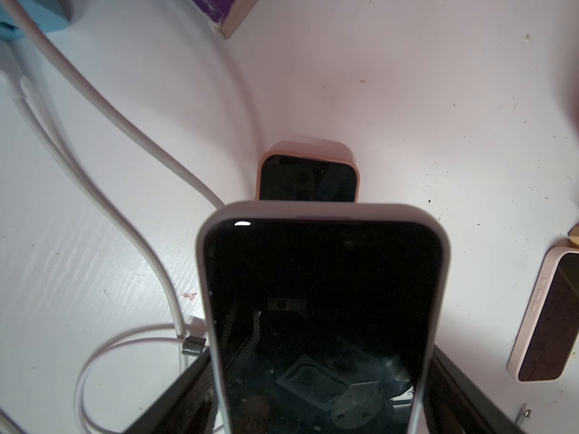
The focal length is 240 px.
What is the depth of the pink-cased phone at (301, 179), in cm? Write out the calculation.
Physical span ~ 7.2 cm
Endpoints: (258, 175), (357, 185)
Apparent span = sqrt((357 - 258)**2 + (185 - 175)**2) = 100 px
Distance = focal length * physical span / apparent span = 240 * 7.2 / 100 = 17.3 cm
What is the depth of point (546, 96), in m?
0.216
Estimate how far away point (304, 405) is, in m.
0.089
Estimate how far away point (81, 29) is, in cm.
13.7
